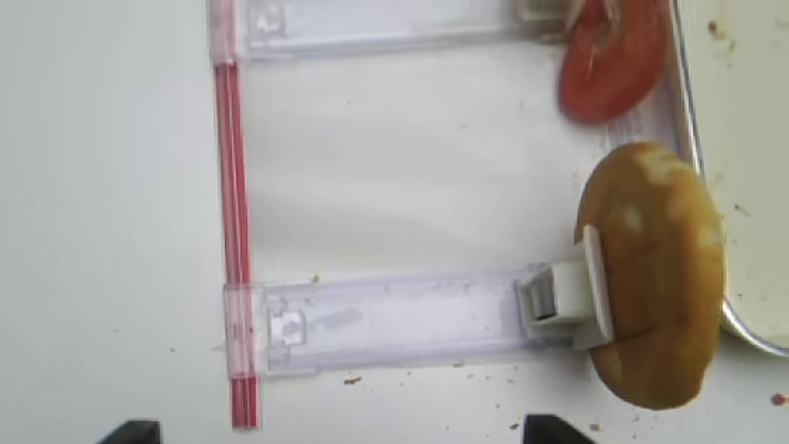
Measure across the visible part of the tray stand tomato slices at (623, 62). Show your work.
Actual size ≈ 4.2 cm
Edge pixels: (562, 62), (663, 62)
Apparent size = 663 − 562 = 101 px
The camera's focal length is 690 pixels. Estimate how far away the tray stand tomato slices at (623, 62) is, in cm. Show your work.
Depth = focal length × actual size / apparent size = 690 × 4.2 / 101 = 28.7 cm
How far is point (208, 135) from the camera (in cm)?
30.2
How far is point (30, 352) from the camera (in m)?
0.29
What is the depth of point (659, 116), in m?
0.29
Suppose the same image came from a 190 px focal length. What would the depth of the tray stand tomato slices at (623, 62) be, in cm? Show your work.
Depth = focal length × actual size / apparent size = 190 × 4.2 / 101 = 7.9 cm
